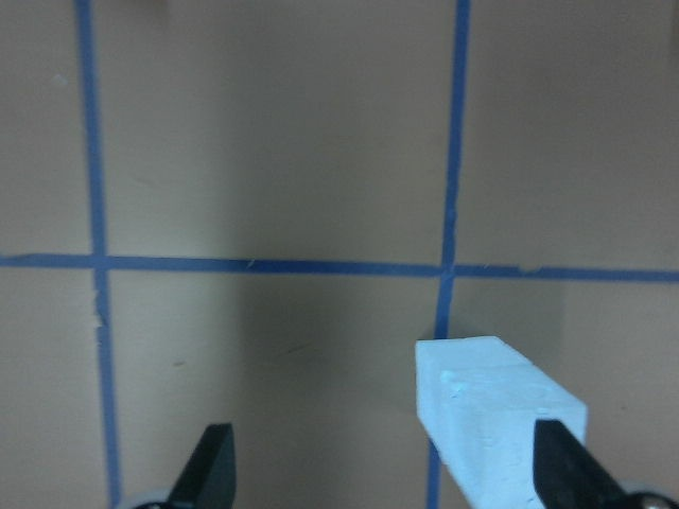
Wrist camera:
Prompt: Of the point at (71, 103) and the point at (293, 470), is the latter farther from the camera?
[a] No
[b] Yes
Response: b

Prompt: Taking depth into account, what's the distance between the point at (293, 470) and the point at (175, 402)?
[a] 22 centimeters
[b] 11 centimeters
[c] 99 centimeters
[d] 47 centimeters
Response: b

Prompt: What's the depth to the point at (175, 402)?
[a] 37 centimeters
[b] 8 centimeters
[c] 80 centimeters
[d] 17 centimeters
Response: a

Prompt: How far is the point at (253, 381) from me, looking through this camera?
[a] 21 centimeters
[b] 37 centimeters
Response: b

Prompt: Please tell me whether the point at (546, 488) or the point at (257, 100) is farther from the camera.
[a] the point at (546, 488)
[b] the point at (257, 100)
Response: b

